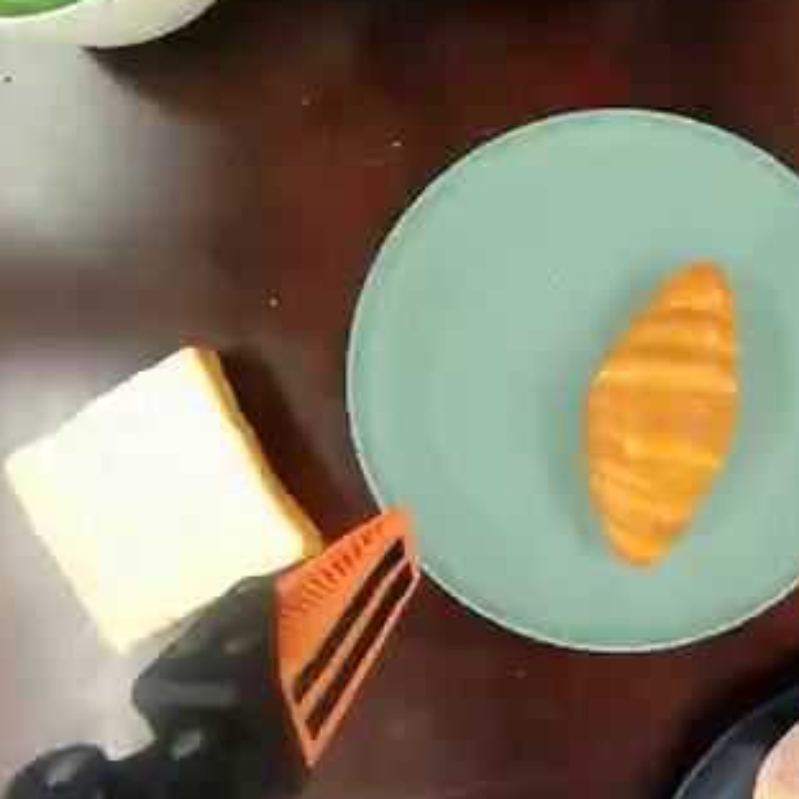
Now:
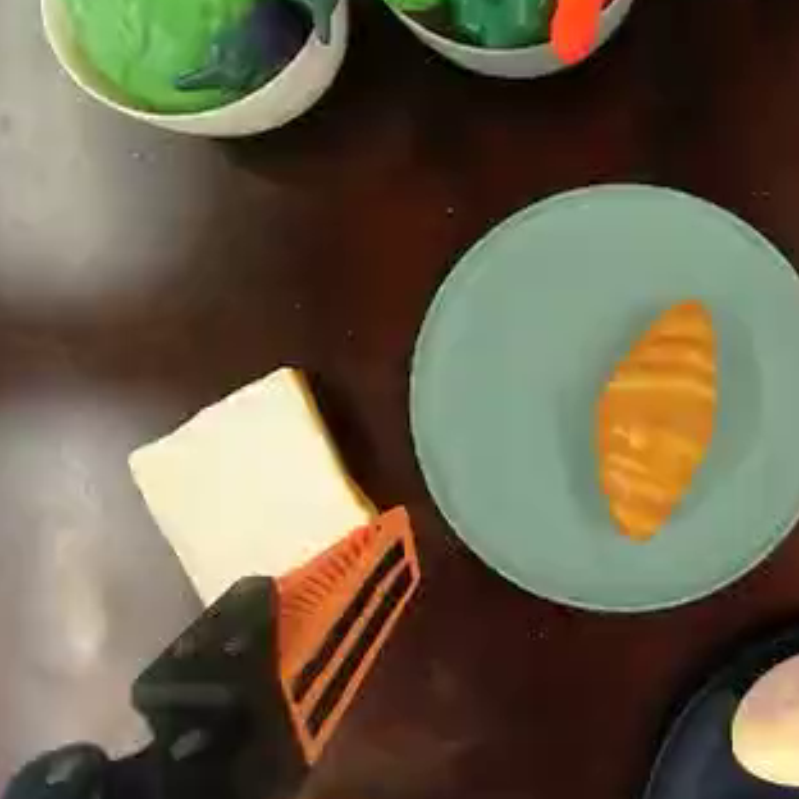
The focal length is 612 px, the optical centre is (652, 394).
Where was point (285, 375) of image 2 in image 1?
[193, 358]
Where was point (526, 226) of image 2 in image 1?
[493, 163]
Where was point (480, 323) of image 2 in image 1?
[435, 292]
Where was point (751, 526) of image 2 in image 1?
[778, 547]
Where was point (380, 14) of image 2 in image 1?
out of view
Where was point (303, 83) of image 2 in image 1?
out of view
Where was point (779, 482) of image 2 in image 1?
out of view
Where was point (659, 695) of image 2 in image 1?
[663, 746]
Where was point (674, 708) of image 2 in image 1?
[682, 760]
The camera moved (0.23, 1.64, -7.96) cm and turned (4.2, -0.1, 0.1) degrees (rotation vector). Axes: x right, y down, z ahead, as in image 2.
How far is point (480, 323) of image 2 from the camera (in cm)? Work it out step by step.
Match in image 1: (435, 292)
Lens distortion: small
Without the rotation = (435, 292) rotated by (-4.2, 0.1, -0.1) degrees = (438, 338)
Parallax in x = 438 - 480 = -42 px
Pixels from centre = 438 - 652 = -214 px
Depth = (focal length × move right - pixels from centre × move ahead) / parallax = (612 × 0.23 - (-214) × (-7.96)) / (-42) = (140.76 - 1703.44) / (-42) = -1562.68 / (-42) = 37.2 cm
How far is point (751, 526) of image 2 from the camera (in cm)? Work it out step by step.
Match in image 1: (778, 547)
Lens distortion: small
Without the rotation = (778, 547) rotated by (-4.2, 0.1, -0.1) degrees = (782, 595)
Parallax in y = 595 - 526 = 69 px
Pixels from centre = 595 - 394 = 201 px
Depth = (focal length × move down - pixels from centre × move ahead) / parallax = (612 × 1.64 - 201 × (-7.96)) / 69 = (1003.68 - (-1599.96)) / 69 = 2603.64 / 69 = 37.7 cm
